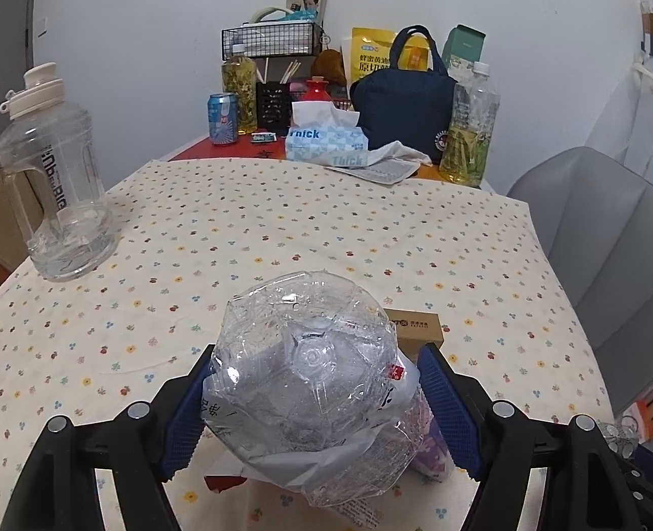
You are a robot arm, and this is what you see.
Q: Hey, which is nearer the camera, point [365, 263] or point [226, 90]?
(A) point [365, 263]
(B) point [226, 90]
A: A
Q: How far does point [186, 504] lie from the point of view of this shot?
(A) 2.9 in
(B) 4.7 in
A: B
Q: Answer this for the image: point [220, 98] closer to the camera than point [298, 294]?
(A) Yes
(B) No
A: B
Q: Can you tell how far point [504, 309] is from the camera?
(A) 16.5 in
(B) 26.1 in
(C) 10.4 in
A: C
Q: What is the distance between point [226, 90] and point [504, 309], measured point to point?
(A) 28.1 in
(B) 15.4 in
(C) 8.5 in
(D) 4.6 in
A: A
